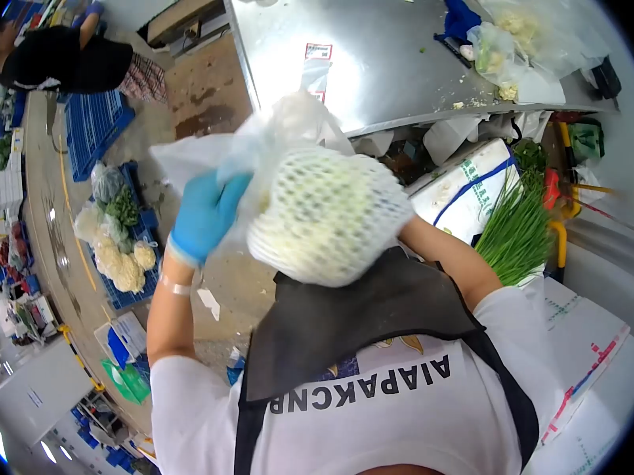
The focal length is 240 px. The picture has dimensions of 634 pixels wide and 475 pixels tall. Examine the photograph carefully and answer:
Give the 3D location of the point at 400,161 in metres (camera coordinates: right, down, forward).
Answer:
(0.486, -0.438, 1.306)

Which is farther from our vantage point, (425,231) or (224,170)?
(425,231)

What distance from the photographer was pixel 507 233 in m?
0.642

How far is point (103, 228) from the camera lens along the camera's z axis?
1372 millimetres

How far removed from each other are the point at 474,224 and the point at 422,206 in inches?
8.31

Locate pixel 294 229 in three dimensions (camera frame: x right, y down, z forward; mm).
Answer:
(-23, -9, 253)

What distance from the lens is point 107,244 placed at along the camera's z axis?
131.0cm

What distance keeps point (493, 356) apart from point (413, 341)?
0.087 metres

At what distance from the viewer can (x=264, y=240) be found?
0.270m

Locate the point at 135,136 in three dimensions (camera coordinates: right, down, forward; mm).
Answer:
(-1533, -864, 1508)

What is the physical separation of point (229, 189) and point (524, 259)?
95.5cm

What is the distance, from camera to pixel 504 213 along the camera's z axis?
0.658 metres

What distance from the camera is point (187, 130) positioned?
839 millimetres

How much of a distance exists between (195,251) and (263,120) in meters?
0.164

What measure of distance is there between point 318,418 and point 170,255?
237 mm

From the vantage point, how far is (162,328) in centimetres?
27.7

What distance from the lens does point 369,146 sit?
2.662ft

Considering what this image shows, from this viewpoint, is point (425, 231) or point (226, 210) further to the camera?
point (425, 231)

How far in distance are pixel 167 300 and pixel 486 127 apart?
4.087ft

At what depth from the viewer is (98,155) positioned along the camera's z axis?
151.7 cm
